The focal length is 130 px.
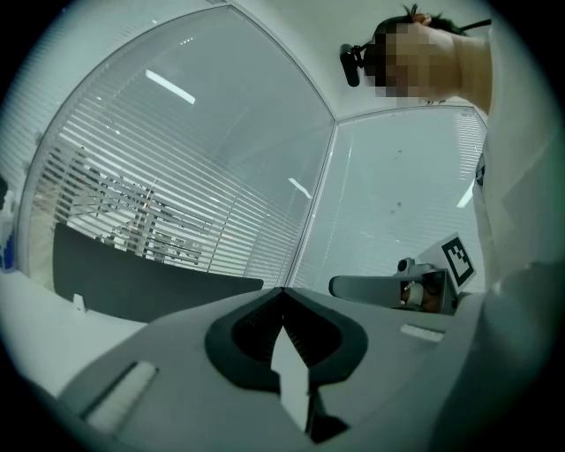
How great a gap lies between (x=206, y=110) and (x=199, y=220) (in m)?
0.407

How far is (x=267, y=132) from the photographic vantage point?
558mm

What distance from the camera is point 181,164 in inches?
13.93

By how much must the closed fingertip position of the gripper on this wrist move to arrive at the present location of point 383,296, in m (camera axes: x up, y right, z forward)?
(-0.013, 0.085, -0.014)

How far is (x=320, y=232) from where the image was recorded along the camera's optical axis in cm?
78.7

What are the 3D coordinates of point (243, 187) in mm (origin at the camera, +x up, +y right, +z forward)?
(152, -160, 531)

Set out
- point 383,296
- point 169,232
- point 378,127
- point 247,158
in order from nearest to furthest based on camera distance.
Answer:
point 383,296
point 169,232
point 247,158
point 378,127

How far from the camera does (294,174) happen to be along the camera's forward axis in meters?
0.724

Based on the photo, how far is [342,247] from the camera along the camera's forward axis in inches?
26.35

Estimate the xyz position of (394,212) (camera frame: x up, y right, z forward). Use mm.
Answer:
(59, 554, 542)

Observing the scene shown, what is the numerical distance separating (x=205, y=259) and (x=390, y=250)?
790 mm

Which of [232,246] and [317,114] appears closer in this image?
[232,246]

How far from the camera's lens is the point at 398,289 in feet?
0.306

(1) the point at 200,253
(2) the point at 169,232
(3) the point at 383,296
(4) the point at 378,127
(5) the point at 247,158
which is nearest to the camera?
(3) the point at 383,296

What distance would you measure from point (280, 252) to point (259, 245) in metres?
0.156

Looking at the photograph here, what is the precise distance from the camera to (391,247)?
506mm

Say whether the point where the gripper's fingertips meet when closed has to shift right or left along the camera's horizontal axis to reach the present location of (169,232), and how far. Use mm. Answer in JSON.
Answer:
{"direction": "left", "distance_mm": 376}

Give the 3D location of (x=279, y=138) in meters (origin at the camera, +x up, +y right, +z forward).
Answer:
(0.441, -0.012, 0.612)

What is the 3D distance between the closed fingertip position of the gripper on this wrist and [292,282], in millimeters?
742

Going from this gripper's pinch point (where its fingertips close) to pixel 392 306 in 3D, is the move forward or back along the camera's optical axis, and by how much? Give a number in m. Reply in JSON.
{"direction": "back", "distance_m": 0.022}

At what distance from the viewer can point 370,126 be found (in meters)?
0.775

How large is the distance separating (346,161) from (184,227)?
0.999 m

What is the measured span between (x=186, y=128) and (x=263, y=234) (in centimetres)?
53.3

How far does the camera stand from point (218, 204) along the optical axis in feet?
1.544

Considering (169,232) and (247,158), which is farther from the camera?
(247,158)

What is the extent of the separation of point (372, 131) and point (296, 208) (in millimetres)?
840
